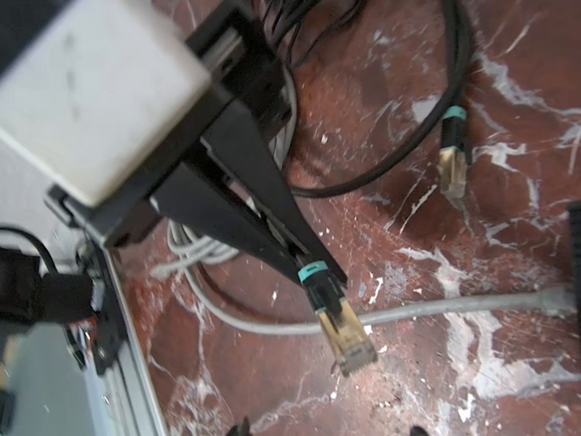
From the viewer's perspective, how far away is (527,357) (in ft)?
0.471

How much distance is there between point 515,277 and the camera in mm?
153

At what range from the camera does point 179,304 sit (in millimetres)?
360

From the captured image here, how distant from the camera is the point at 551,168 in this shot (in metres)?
0.152

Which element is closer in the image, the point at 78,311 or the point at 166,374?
the point at 166,374

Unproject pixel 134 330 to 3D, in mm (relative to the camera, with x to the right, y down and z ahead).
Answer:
(-178, 122, 420)

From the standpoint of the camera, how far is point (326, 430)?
209mm

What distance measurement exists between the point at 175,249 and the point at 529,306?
288 mm

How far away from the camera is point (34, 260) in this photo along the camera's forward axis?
0.447 m

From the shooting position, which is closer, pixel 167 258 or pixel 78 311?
pixel 167 258

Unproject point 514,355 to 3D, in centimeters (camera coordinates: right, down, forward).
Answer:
(10.1, 5.8, 14.7)

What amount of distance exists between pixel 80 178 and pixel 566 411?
0.180m

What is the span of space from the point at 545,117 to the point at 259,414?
0.246 metres

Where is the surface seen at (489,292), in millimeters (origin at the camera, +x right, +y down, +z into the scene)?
(96, 34, 160)

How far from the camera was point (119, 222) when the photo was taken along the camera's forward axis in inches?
5.20

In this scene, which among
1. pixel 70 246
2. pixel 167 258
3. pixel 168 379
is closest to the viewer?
pixel 168 379

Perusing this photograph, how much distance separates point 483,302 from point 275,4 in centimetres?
30.2

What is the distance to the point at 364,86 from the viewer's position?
0.792 feet

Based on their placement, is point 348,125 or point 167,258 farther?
point 167,258

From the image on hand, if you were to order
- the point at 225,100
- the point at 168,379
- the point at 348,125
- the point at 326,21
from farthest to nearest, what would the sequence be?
the point at 168,379 → the point at 326,21 → the point at 348,125 → the point at 225,100

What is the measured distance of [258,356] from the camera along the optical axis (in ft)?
0.868

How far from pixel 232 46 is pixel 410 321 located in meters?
0.150

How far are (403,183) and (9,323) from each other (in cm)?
43.8
